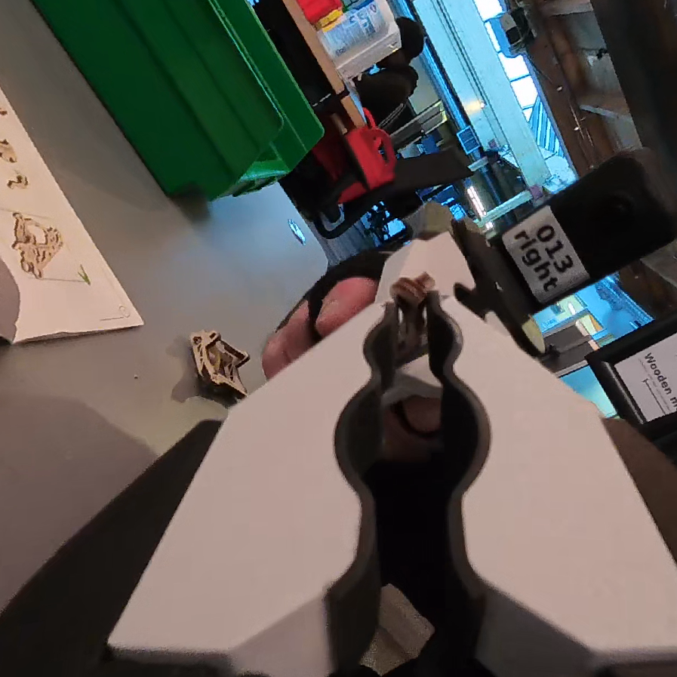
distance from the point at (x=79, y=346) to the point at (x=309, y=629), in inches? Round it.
10
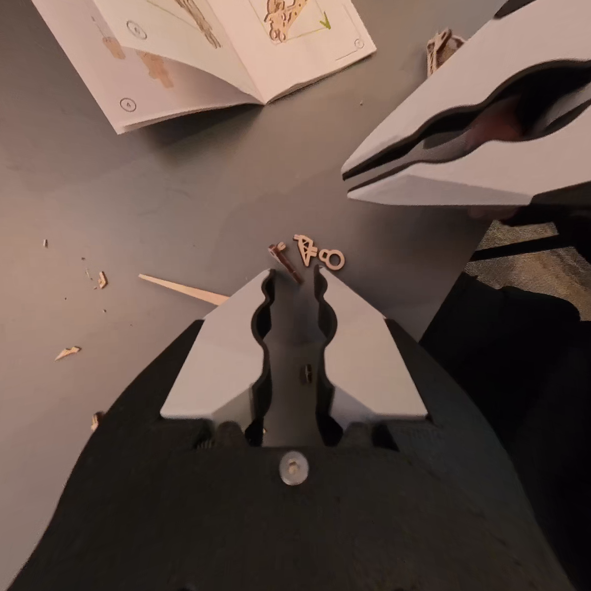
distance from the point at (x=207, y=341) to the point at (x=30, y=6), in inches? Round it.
8
